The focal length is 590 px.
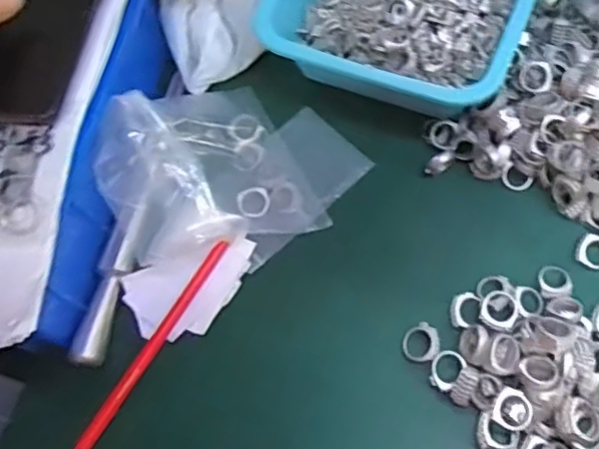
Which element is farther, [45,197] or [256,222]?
[256,222]

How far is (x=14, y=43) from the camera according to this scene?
41.2 centimetres

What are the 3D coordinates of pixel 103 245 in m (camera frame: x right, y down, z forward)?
(-0.133, 0.012, 0.452)

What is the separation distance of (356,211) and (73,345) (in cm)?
20.3

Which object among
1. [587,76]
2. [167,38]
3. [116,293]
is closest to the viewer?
[587,76]

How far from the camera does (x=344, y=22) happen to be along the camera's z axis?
43.7 centimetres

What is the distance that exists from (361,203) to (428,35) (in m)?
0.135

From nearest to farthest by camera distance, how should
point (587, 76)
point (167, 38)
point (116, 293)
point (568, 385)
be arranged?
point (568, 385) → point (587, 76) → point (116, 293) → point (167, 38)

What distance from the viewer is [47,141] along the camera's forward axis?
1.262ft

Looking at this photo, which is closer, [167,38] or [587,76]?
[587,76]

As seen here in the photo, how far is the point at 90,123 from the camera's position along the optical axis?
418 millimetres

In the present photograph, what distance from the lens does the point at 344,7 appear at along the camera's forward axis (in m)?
0.453

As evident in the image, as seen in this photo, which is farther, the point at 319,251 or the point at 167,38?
the point at 167,38

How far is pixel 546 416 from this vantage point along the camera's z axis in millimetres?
355

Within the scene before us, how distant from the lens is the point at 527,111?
1.345ft

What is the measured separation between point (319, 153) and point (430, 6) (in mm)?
142

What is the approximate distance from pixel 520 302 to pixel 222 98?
29.4 centimetres

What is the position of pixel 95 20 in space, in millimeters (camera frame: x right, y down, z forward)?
(-132, -137, 412)

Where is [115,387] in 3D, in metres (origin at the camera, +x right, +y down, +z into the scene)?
(-0.112, 0.101, 0.418)

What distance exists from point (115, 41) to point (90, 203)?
11.1 centimetres

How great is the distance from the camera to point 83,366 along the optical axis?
420 mm

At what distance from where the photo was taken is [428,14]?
413 millimetres

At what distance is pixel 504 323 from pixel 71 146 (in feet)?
0.962
